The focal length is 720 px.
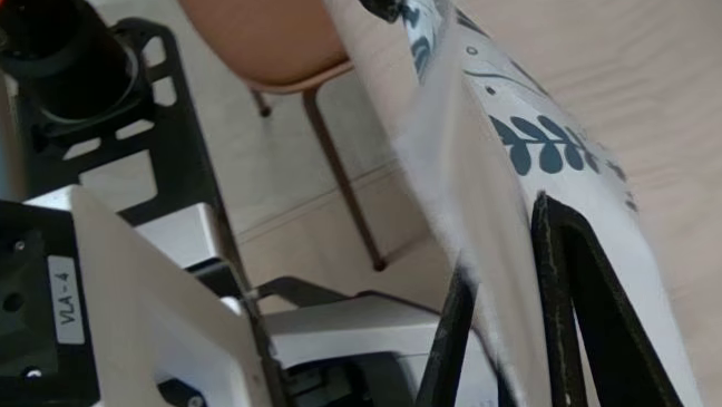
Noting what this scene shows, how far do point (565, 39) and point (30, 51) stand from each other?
41.5cm

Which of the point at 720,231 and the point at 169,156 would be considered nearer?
the point at 720,231

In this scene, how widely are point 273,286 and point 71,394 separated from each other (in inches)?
28.41

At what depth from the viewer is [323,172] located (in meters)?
1.35

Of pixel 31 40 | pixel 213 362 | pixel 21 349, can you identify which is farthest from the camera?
pixel 31 40

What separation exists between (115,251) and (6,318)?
7.4 cm

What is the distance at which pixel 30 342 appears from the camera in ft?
0.97

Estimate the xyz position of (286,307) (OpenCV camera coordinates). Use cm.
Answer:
(-9.5, 13.9, 98.5)

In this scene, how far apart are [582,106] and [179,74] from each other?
0.42 m

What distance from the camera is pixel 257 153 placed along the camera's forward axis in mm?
1417

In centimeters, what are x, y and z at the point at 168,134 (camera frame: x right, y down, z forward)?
(-16.2, -6.0, 65.6)

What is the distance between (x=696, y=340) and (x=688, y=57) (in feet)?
0.53

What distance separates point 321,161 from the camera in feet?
4.46

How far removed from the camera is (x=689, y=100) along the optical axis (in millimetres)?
359

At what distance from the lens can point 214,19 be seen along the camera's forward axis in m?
0.91

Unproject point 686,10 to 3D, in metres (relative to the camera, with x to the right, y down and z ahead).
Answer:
(0.183, -0.109, 0.384)

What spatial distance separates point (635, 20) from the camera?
0.39 meters

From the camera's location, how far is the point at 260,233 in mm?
1334

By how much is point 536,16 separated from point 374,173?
89.8 cm

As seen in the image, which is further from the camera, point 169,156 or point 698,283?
point 169,156

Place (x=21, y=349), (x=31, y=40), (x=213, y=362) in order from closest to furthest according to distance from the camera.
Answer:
(x=21, y=349)
(x=213, y=362)
(x=31, y=40)

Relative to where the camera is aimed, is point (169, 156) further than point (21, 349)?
Yes

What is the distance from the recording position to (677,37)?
0.38 metres
